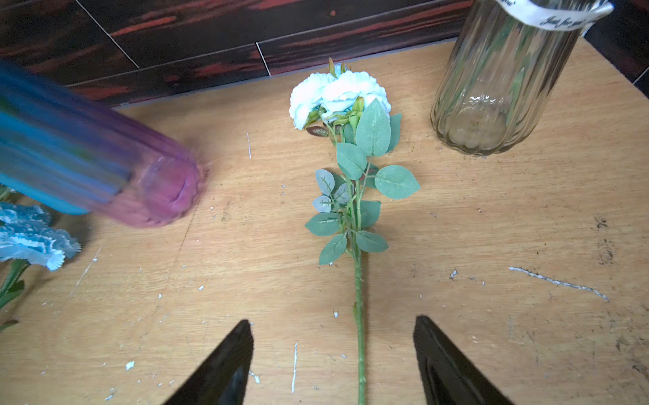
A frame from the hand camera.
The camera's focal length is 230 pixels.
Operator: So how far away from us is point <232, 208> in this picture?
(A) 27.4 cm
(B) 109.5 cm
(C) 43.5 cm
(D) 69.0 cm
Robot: A
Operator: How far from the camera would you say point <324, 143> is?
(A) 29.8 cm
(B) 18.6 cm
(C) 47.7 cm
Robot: A
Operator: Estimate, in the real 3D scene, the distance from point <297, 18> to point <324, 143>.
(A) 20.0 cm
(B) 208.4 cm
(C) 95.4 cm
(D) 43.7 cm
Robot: A
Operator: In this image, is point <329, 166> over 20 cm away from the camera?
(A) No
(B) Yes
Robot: B
